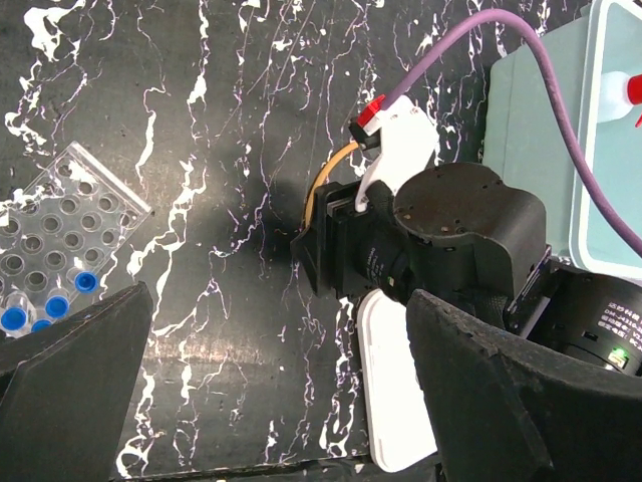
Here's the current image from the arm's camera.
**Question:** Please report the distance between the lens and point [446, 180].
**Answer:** 241 mm

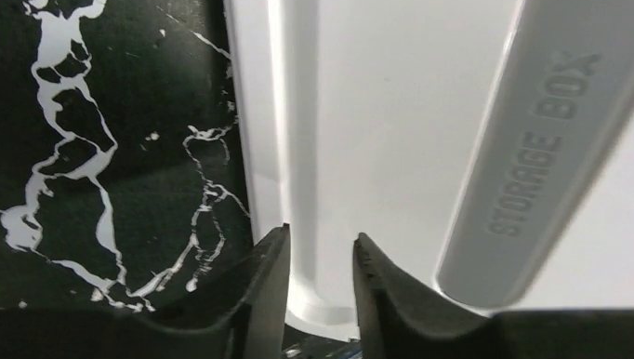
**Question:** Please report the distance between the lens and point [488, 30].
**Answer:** 117 mm

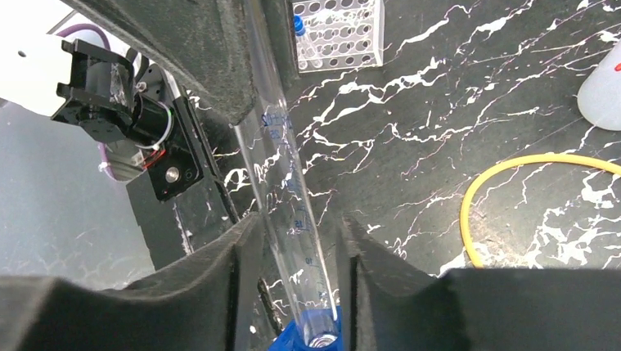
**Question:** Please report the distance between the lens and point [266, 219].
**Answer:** 133 mm

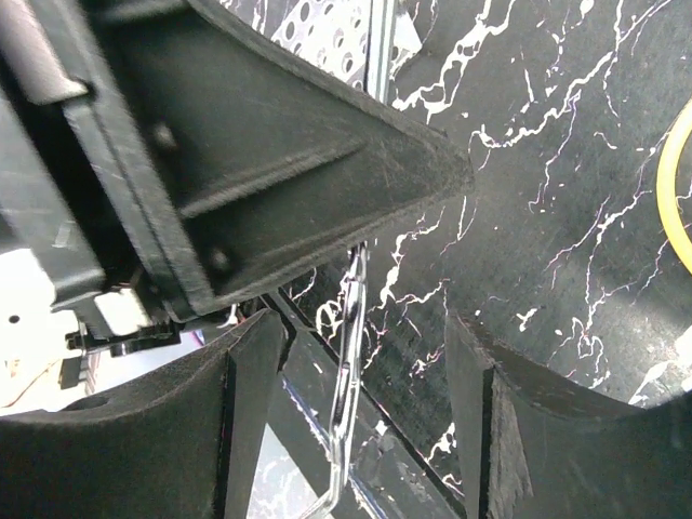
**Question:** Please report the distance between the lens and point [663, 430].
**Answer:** 38 mm

